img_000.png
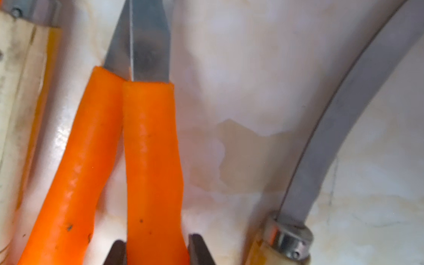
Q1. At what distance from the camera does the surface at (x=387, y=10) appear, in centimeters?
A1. Approximately 10.4 cm

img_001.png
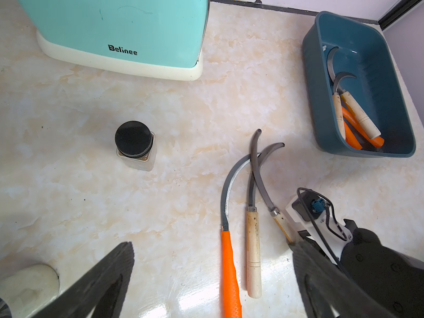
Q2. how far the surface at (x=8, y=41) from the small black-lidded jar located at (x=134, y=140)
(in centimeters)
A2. Approximately 30.4 cm

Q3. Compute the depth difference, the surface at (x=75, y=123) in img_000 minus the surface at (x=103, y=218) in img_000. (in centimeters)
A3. Approximately -2.3 cm

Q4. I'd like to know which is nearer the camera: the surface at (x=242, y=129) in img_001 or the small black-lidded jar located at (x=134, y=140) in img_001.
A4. The small black-lidded jar located at (x=134, y=140) in img_001

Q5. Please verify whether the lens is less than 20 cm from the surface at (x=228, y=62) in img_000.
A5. Yes

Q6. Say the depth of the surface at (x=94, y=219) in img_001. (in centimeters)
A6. Approximately 27.4 cm

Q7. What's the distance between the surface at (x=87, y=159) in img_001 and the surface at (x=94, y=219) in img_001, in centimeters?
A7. Approximately 8.9 cm

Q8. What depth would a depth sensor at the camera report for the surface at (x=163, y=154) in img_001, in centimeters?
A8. Approximately 32.2 cm

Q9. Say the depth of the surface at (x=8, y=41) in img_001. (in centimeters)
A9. Approximately 28.8 cm

